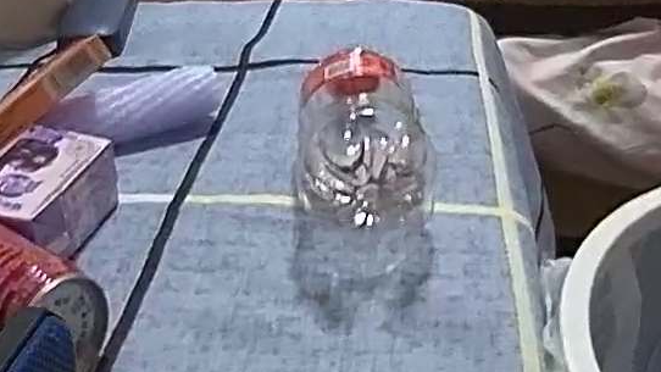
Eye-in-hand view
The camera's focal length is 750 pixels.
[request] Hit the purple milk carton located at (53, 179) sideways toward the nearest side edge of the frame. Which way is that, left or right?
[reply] Left.
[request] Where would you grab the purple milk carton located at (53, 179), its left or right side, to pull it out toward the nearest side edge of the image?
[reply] Left.
